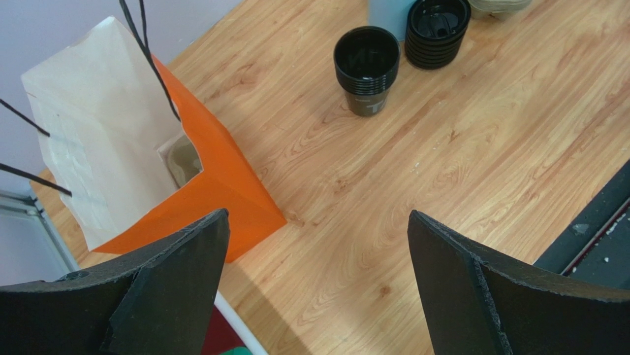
distance, fingertips to the open bag at pixel (148, 170):
38.5 cm
